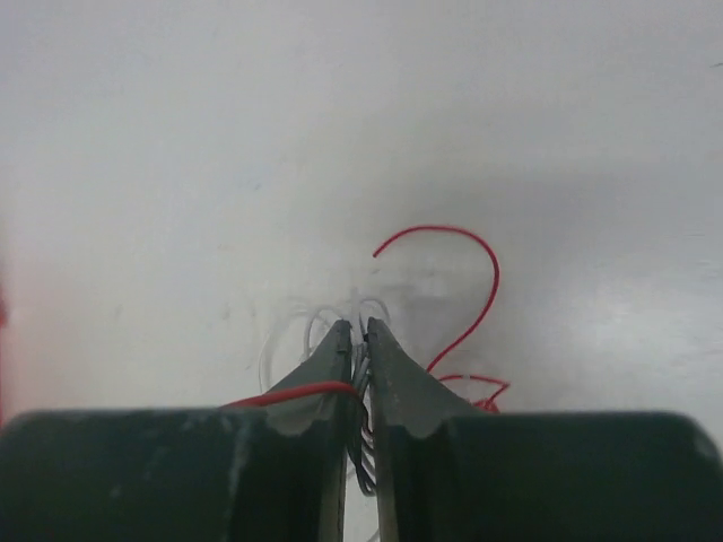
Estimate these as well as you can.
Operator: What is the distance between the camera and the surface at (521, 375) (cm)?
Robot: About 18.6 cm
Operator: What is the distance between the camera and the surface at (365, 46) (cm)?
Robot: About 21.0 cm
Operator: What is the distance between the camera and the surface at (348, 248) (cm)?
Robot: About 21.2 cm
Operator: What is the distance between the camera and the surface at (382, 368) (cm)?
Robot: About 9.9 cm
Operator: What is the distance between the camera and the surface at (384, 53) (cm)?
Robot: About 20.7 cm
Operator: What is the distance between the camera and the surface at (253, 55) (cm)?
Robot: About 23.1 cm
